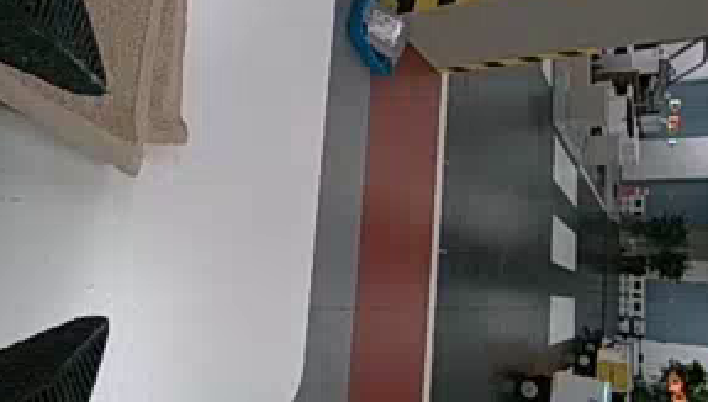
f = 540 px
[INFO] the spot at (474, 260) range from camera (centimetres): 378
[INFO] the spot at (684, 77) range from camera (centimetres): 1351
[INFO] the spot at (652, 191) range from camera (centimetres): 1374
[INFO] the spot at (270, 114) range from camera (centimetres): 43
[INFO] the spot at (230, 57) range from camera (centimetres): 39
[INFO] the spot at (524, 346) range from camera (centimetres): 518
